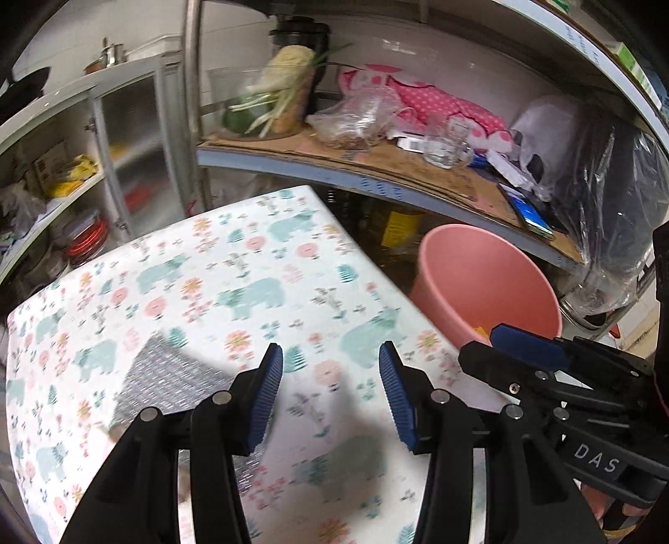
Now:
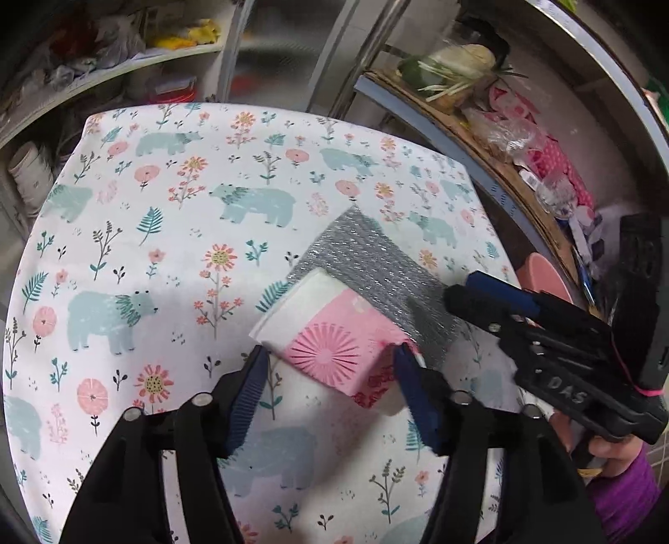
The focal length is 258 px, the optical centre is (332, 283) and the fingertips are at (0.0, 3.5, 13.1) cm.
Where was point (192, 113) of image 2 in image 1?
[57, 291]
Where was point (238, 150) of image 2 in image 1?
[84, 313]
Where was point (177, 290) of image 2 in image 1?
[71, 438]
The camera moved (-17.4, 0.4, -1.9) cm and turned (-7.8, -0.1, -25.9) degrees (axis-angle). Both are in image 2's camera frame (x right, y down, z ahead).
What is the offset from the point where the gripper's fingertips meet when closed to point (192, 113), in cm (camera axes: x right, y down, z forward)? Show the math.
Same point in image 1: (57, 291)
Lens distortion: too large to triangulate
Depth ≈ 19.1 cm
Right of the camera ≈ -14.3 cm
Down from the camera ≈ -17.3 cm
From the fingertips = (right, down, depth) - fingertips = (-14.3, -17.3, 19.1) - (0.0, 3.5, 13.1) = (-14.3, -20.8, 6.0) cm
Between the fingers? no
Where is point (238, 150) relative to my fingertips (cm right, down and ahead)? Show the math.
Same point in image 1: (84, 313)
Lens distortion: too large to triangulate
Depth ≈ 19.7 cm
Right of the camera ≈ -8.4 cm
Down from the camera ≈ -11.9 cm
From the fingertips = (right, down, depth) - fingertips = (-8.4, -11.9, 19.7) - (0.0, 3.5, 13.1) = (-8.4, -15.4, 6.6) cm
Between the fingers? no
